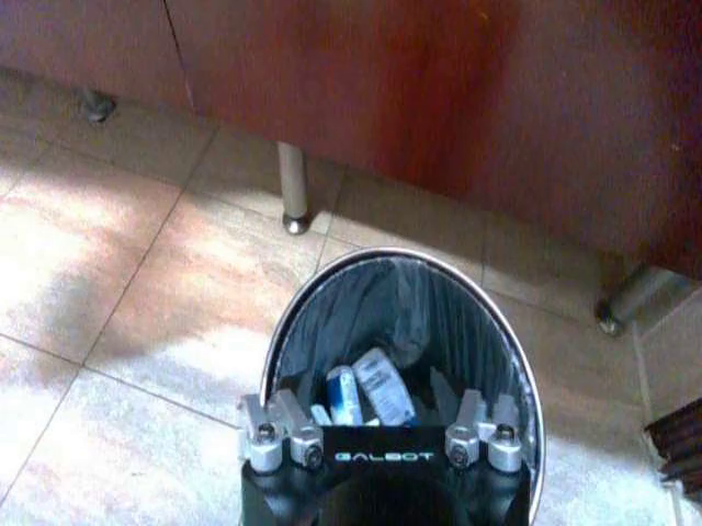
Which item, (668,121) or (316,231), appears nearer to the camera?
(668,121)

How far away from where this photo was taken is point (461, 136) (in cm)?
43.1

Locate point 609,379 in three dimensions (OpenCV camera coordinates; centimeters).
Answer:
(47.3, 15.3, 65.1)

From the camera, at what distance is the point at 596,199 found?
433mm

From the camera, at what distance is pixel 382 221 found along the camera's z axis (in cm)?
79.9

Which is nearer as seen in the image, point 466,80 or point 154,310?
point 466,80

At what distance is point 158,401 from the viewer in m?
0.63

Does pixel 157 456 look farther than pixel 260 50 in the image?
Yes

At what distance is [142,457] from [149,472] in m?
0.03

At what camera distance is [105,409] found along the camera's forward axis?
0.62m

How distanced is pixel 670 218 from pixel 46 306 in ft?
3.30

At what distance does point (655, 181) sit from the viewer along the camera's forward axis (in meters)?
0.40

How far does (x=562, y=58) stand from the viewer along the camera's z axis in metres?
0.34

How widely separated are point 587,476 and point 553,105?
0.48 m

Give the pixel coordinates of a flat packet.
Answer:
[383,389]

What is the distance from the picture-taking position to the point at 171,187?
792 mm

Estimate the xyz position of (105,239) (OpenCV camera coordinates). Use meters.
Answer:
(-0.515, -0.046, 0.741)

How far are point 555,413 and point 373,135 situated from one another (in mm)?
492
